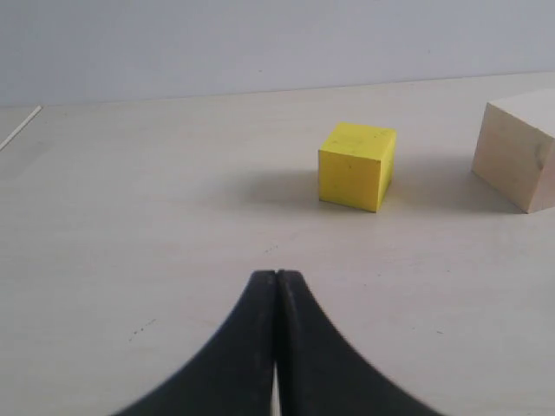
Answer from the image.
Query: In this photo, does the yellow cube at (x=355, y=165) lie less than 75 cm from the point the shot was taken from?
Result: yes
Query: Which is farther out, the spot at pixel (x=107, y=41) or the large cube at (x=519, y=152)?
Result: I'd go with the spot at pixel (x=107, y=41).
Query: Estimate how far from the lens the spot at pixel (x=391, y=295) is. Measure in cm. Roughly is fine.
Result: It's about 33 cm away.
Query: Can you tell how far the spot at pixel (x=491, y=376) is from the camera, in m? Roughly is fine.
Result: Approximately 0.27 m.
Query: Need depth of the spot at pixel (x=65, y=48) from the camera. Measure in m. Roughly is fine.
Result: It's 0.61 m away.
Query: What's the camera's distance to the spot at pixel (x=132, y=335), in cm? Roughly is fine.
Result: I'd estimate 32 cm.
